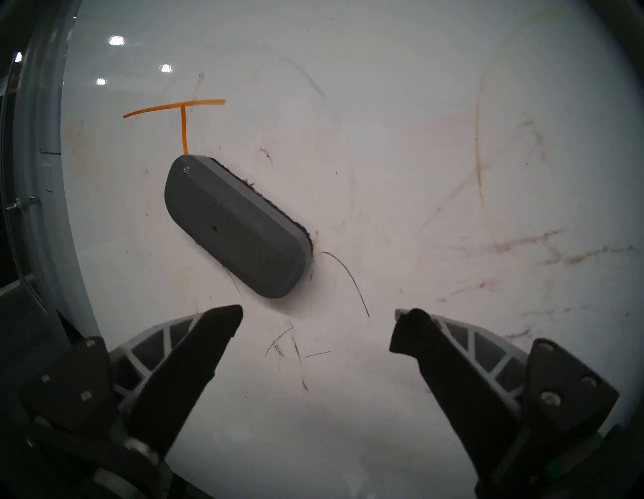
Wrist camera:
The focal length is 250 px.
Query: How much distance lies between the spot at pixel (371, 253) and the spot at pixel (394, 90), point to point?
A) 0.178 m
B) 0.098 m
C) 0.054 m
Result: B)
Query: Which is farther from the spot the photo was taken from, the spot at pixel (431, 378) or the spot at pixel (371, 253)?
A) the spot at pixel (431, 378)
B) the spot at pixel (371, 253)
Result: B)
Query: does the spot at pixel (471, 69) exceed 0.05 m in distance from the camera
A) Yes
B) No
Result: A)
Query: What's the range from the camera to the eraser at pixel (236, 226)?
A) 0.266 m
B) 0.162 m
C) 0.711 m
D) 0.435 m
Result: B)
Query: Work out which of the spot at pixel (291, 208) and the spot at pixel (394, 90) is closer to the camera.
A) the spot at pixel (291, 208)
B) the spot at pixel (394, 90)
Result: B)
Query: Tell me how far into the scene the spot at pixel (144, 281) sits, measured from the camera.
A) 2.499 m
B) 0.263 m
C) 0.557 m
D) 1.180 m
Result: B)
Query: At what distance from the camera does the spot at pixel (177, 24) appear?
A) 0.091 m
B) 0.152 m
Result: B)
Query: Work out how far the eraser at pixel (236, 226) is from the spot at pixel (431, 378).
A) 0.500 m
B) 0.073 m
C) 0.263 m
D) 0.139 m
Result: D)
